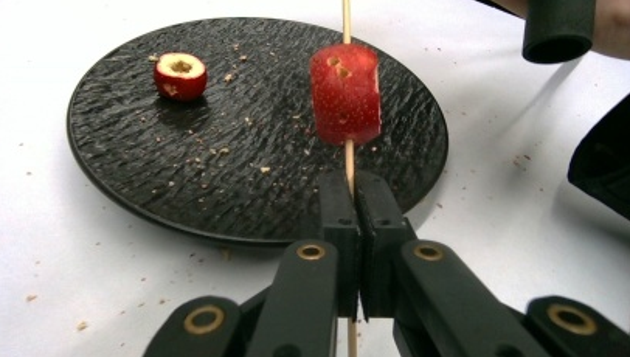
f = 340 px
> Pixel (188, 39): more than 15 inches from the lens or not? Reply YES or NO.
NO.
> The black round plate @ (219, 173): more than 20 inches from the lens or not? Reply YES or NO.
NO.
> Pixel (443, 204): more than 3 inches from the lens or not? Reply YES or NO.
YES.
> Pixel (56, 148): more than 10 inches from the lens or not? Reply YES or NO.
NO.
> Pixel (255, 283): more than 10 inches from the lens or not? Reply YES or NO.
NO.
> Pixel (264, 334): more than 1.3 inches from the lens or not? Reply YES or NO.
YES.
